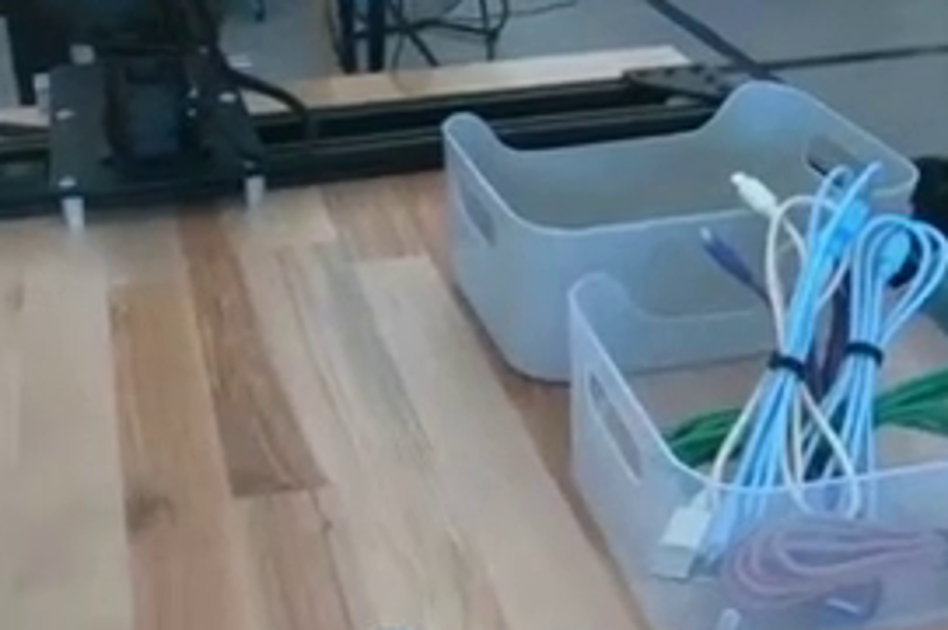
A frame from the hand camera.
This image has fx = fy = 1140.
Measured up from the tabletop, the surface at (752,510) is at 66mm.
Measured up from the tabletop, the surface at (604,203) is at 27mm.
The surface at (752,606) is 22mm above the tabletop.
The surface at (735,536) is 55mm above the tabletop.
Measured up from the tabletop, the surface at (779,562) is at 41mm.
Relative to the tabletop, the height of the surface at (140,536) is 0mm.
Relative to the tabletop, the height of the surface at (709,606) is 23mm.
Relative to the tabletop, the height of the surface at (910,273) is 70mm.
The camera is 299mm above the tabletop.
